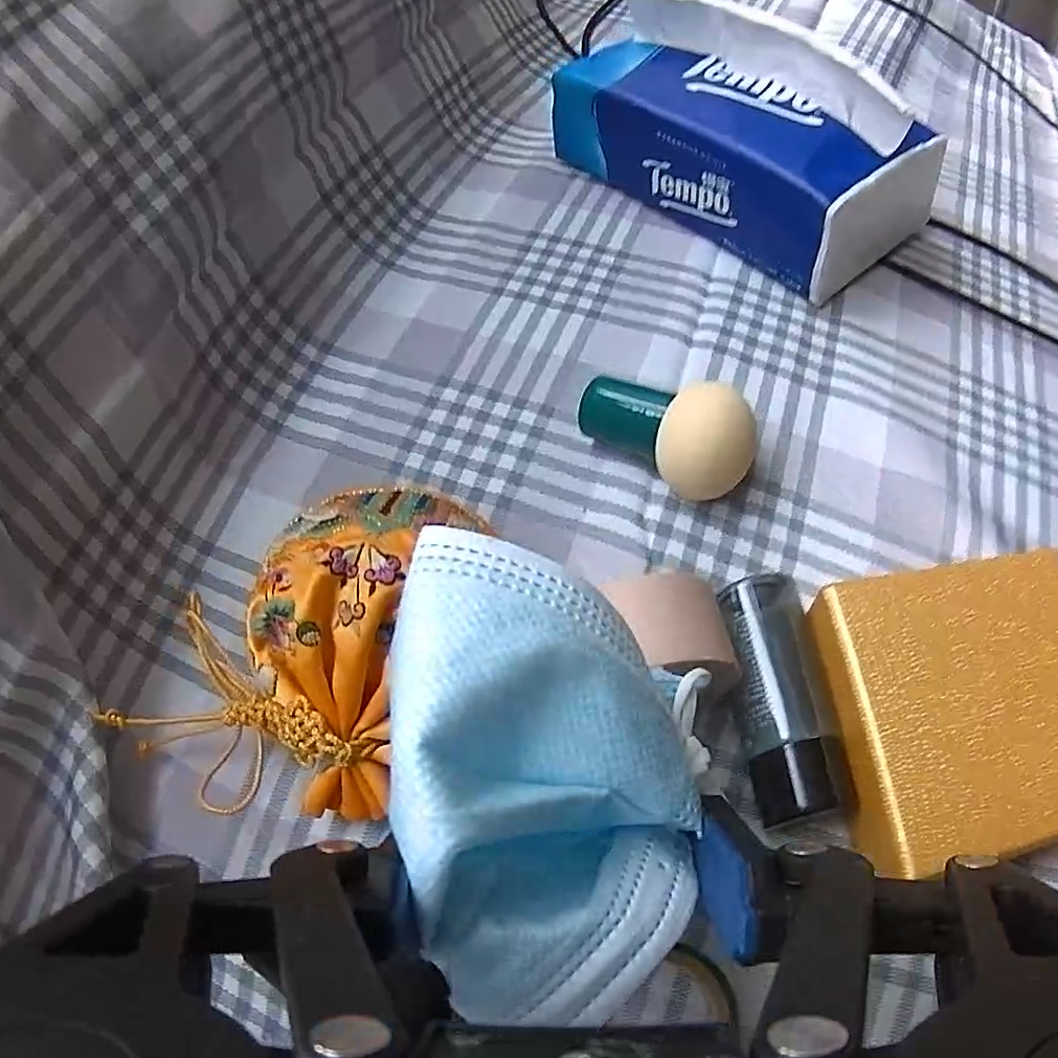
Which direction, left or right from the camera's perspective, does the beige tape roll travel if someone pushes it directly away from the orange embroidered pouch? Right.
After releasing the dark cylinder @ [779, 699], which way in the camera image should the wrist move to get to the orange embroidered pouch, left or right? Left.
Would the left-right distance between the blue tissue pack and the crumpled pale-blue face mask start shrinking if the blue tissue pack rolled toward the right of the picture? No.
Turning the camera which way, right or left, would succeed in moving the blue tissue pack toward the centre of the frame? Right.
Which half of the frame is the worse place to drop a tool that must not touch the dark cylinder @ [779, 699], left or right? Right.
